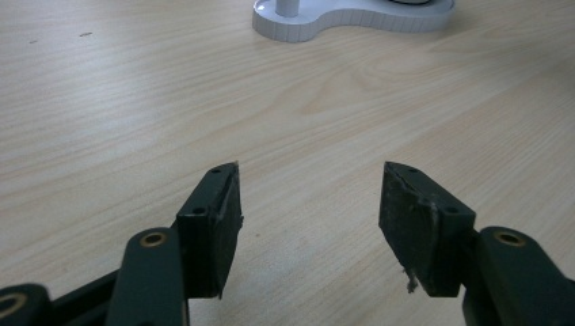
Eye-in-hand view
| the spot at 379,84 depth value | 225 millimetres |
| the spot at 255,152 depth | 165 millimetres |
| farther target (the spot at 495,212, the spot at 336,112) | the spot at 336,112 |
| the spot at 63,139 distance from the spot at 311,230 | 137 millimetres |
